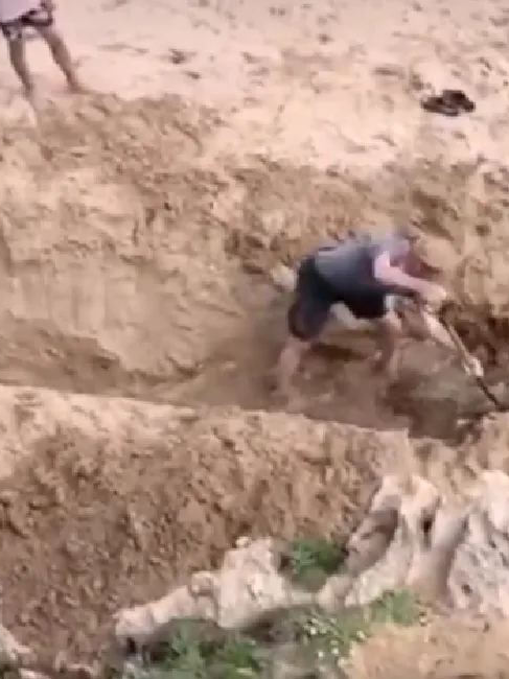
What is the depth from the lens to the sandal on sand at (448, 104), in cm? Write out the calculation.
Opposite edges: (421, 104), (475, 104)
Actual span across the line of sight ≈ 21.4 cm
Span in the image = 475 − 421 = 54 px
Focal length ≈ 1350 px
Distance = focal length × actual span / span in the image = 1350 × 21.4 / 54 = 535.0 cm
